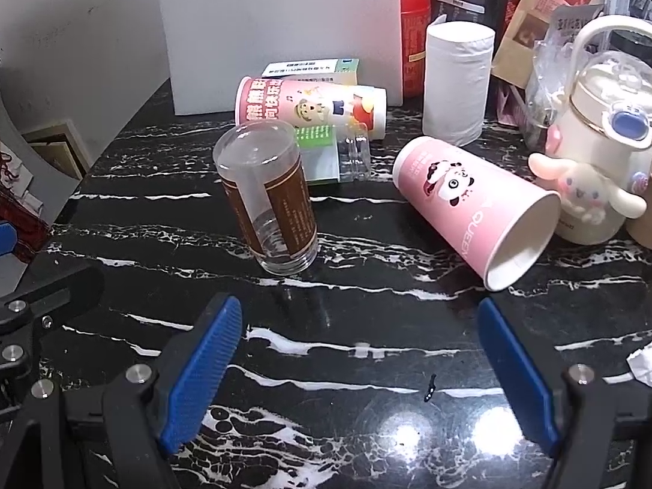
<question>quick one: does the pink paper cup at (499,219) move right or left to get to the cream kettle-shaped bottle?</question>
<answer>Right.</answer>
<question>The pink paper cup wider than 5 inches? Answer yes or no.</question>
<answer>No.</answer>
